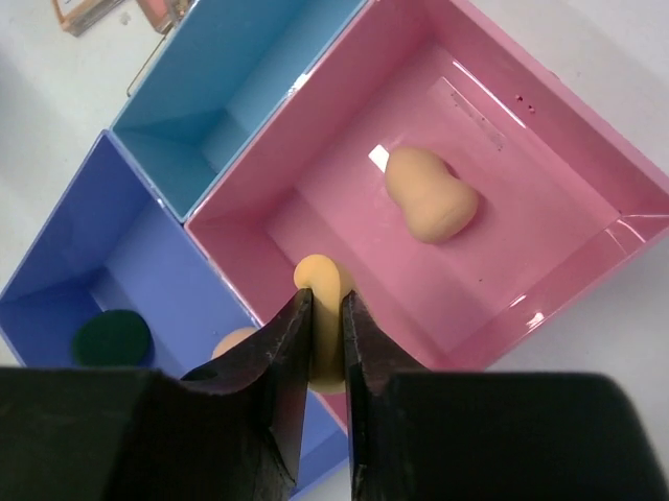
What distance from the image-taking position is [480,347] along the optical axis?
20.0 cm

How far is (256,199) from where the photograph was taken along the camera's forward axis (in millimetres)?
245

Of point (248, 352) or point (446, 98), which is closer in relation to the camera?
point (248, 352)

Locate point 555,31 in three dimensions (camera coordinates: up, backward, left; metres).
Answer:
(0.113, -0.212, -0.111)

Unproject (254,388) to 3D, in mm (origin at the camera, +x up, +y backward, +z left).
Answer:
(-22, -63, 14)

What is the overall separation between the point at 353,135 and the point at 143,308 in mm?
216

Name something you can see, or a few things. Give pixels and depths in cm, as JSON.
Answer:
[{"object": "sponge", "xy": [322, 273], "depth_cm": 13.9}, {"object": "green disc", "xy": [111, 335], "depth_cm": 31.0}]

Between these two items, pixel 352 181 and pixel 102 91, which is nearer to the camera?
pixel 352 181

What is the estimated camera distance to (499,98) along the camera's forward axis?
219mm

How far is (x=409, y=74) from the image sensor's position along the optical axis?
235 mm

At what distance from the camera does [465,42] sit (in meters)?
0.187

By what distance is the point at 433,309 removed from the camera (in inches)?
9.54

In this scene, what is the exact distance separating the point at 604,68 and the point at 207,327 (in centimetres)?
29.5

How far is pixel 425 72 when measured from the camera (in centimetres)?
23.2

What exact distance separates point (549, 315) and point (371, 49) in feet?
0.481

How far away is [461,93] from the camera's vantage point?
8.93 inches

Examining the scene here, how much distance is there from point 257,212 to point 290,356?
18.2 centimetres

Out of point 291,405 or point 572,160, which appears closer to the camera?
point 291,405
